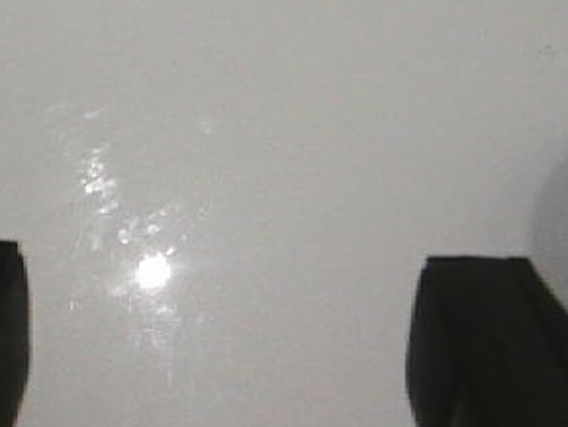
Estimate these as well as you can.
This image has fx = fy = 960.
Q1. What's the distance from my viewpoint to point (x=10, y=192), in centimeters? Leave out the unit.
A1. 52

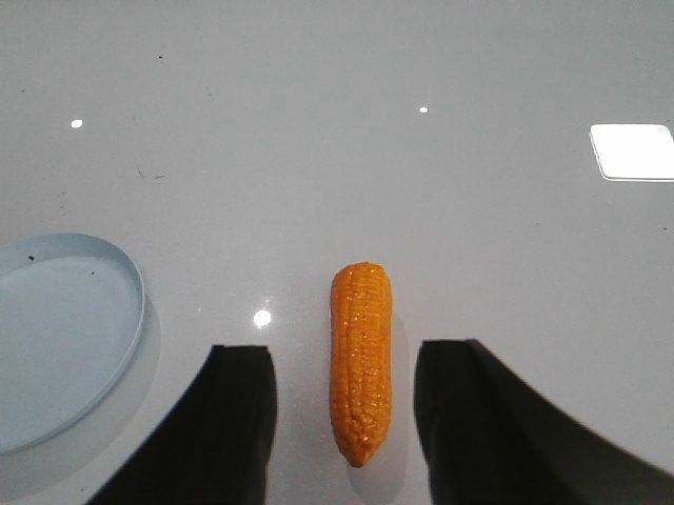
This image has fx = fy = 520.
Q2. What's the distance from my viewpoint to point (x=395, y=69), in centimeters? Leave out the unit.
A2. 59

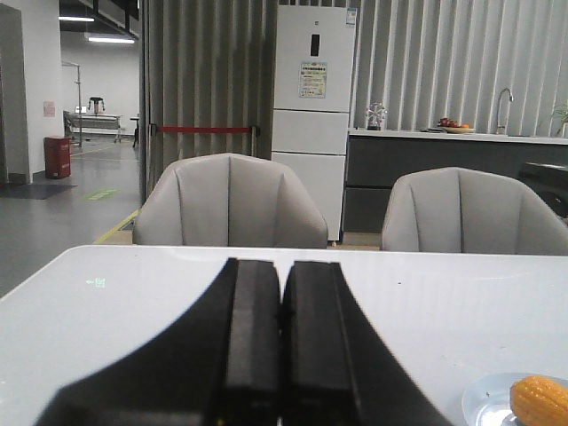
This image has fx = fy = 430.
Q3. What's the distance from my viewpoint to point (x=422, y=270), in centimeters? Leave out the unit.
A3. 84

